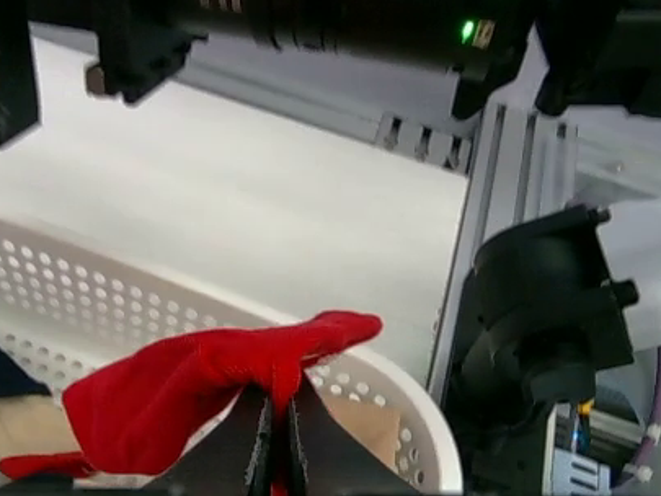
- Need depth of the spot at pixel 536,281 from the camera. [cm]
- 32.6 centimetres
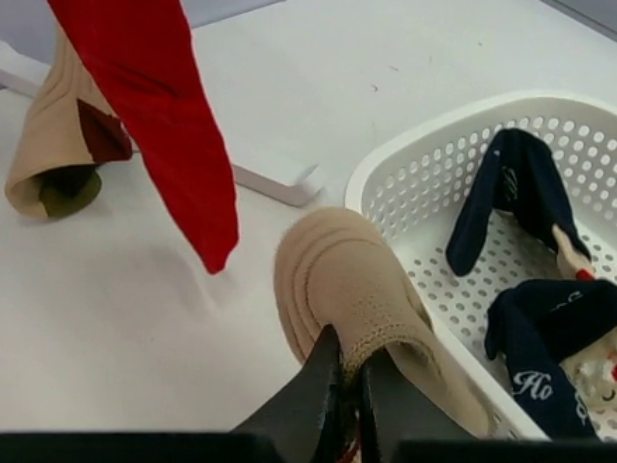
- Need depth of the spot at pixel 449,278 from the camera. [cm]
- 39.1 centimetres
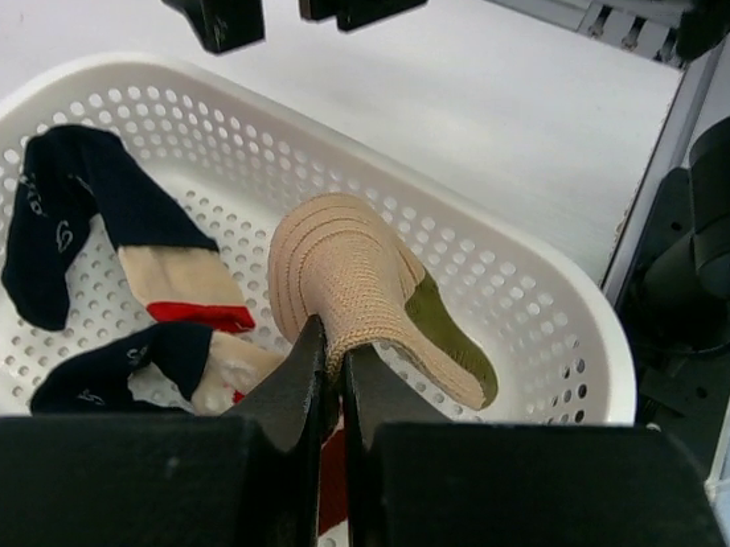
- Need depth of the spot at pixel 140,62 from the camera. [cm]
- 28.9 centimetres
